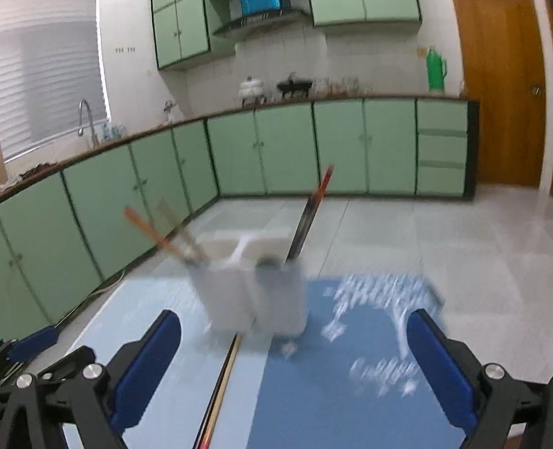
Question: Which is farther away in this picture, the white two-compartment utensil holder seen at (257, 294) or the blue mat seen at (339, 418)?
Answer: The white two-compartment utensil holder

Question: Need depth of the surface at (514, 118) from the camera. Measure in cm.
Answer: 169.0 centimeters

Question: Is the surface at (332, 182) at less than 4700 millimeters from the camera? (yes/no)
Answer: Yes

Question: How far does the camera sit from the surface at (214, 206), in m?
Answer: 2.420 meters

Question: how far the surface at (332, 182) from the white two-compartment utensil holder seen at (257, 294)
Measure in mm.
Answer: 1880 millimeters

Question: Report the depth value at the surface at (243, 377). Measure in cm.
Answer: 29.9 centimeters

